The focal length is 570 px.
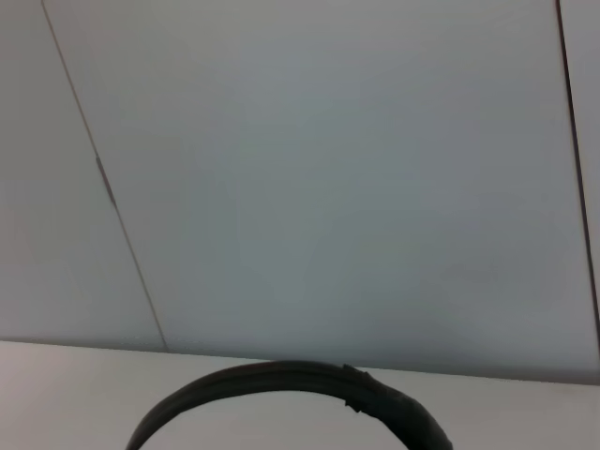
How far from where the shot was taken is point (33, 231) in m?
0.609

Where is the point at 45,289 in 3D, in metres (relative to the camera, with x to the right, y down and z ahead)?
(-0.290, 0.070, 0.637)

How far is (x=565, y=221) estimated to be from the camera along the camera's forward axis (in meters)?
0.361

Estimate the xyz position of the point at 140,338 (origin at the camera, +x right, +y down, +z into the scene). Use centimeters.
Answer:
(-17.3, 11.8, 59.6)

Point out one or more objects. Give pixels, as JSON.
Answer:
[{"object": "handle", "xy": [300, 382]}]

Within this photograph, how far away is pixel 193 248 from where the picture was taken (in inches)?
20.25

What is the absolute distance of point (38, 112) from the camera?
1.761ft

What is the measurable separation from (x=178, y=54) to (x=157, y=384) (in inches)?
11.26

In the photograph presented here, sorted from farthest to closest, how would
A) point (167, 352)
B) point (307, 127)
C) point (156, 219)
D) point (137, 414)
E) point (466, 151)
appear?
point (167, 352) → point (156, 219) → point (137, 414) → point (307, 127) → point (466, 151)

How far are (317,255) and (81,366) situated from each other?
0.301 metres

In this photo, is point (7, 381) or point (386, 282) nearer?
point (386, 282)

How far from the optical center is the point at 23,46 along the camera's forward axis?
514 millimetres

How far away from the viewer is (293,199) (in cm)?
44.6

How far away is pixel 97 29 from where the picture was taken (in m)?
0.470

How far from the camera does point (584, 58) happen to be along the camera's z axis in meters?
0.323

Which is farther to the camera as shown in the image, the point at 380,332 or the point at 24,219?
the point at 24,219

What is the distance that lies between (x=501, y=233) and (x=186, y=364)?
12.39 inches

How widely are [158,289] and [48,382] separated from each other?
148 millimetres
